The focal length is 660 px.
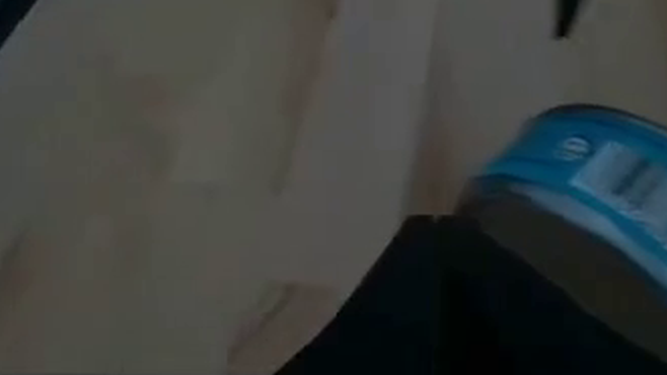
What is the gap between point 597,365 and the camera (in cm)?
6.0

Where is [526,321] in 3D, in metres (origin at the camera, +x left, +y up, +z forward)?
(-0.020, -0.014, 0.069)

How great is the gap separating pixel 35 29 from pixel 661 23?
11.43 inches

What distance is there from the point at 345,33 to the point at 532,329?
243 millimetres

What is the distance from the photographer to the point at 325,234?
23.7 centimetres

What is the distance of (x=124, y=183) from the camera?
10.11 inches

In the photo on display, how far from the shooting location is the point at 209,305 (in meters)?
0.23

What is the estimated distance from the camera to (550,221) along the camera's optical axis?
14.6 centimetres

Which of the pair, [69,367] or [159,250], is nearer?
[69,367]

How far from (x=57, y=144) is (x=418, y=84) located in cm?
14.9

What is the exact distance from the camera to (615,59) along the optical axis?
0.896 ft

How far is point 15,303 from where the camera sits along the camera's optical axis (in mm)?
232

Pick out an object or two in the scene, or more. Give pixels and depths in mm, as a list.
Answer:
- can (643, 238): 134 mm

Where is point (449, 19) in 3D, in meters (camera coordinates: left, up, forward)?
(-0.053, 0.077, 0.295)

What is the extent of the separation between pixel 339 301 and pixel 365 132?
7.2 cm

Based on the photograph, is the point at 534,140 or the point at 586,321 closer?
the point at 586,321

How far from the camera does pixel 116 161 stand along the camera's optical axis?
0.26m

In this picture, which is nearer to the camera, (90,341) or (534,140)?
(534,140)
